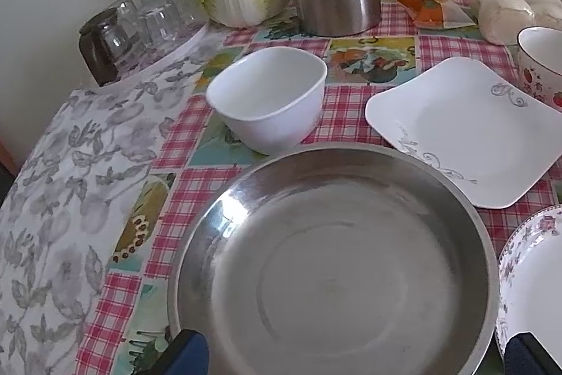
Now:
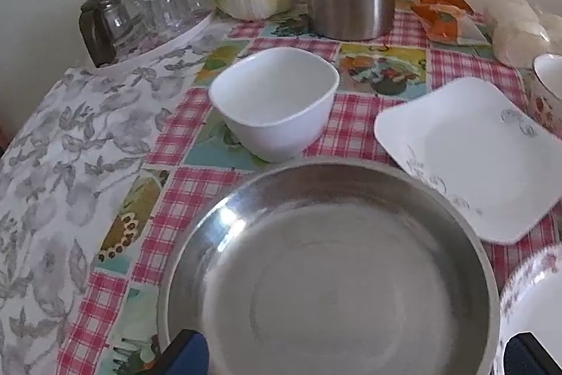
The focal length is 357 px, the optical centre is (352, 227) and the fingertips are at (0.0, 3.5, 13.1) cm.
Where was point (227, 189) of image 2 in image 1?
[229, 183]
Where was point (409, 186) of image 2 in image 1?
[401, 163]
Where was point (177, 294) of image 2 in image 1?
[185, 285]
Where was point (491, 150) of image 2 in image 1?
[482, 124]
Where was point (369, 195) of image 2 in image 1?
[363, 174]
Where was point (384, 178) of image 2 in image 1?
[376, 158]
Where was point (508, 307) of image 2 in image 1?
[509, 270]
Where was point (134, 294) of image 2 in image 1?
[147, 289]
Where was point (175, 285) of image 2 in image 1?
[183, 277]
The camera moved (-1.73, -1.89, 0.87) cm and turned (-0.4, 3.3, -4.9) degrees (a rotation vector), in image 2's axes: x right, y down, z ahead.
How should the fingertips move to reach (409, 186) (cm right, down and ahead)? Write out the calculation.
Match in image 1: (401, 163)
Lens distortion: small
Without the rotation = (401, 163) rotated by (0.4, -3.3, 4.9) degrees = (386, 164)
Shift in x = 386 − 409 = -23 px
Pixels from centre = 386 − 352 = 34 px
Depth = (focal length × move right − pixels from centre × move ahead) ÷ shift = (357 × (-1.73) − 34 × 0.87) ÷ (-23) = (-617.61 − 29.58) ÷ (-23) = -647.19 ÷ (-23) = 28.1 cm
Right of the camera = (x − centre x) × depth ÷ focal length = (409 − 352) × 28.1 ÷ 357 = 4.5 cm
Down from the camera = (y − centre y) × depth ÷ focal length = (186 − 227) × 28.1 ÷ 357 = -3.2 cm
Offset = (right, down, depth) − fingertips = (4.5, -3.2, 28.1) − (0.0, 3.5, 13.1) = (4.5, -6.7, 15.0) cm
If I closed now, would that point be between the fingertips? no
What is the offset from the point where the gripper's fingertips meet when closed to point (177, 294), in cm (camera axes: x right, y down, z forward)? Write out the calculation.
Match in image 1: (185, 285)
Lens distortion: too large to triangulate
Estimated depth ≈ 22.9 cm
Right of the camera ≈ -12.5 cm
Down from the camera ≈ 4.8 cm
Offset = (right, down, depth) − fingertips = (-12.5, 4.8, 22.9) − (0.0, 3.5, 13.1) = (-12.5, 1.3, 9.8) cm
If I closed now, would that point be between the fingertips? no
